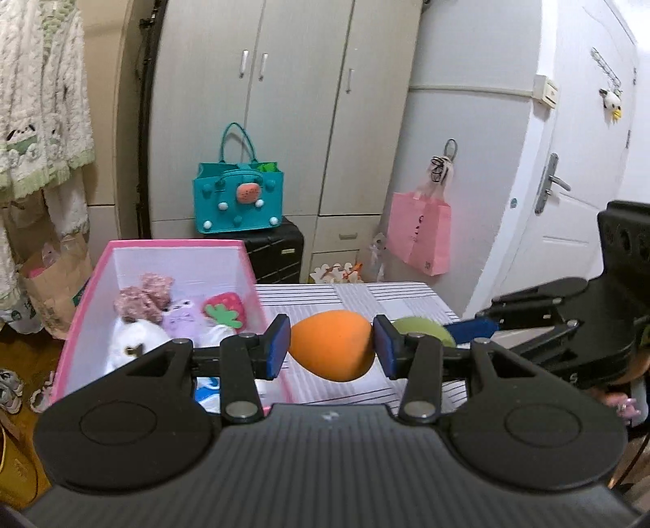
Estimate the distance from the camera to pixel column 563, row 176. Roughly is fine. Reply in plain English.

It's 0.84 metres away.

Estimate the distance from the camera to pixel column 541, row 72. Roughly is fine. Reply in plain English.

It's 0.63 metres away.

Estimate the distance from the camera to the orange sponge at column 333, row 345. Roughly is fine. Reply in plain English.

It's 0.15 metres away.

